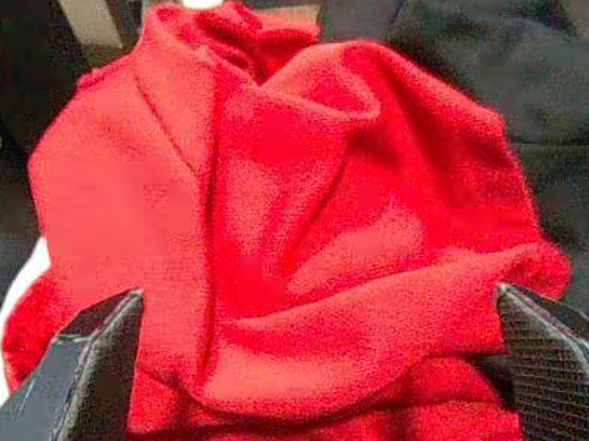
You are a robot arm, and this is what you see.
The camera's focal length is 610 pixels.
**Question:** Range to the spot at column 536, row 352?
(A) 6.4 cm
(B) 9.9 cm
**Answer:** B

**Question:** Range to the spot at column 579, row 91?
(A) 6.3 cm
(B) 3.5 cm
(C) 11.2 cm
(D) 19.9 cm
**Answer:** D

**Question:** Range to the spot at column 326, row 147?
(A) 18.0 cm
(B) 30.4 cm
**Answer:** A

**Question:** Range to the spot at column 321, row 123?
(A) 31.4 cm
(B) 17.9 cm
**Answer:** B

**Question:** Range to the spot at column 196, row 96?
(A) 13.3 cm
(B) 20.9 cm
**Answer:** B

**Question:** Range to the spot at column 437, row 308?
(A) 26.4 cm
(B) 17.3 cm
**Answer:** B

